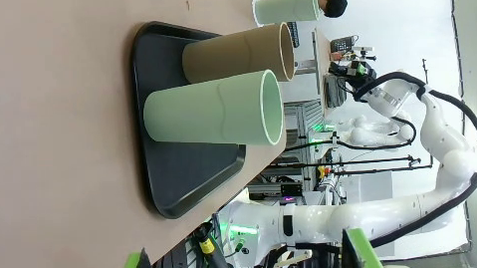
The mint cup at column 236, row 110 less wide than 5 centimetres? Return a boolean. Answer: false
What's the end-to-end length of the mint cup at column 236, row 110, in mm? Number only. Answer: 173
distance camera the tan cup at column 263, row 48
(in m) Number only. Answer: 0.484
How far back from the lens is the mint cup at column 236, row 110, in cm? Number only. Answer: 38.5
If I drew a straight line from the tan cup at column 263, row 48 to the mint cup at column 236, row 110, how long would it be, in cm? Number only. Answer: 13.3
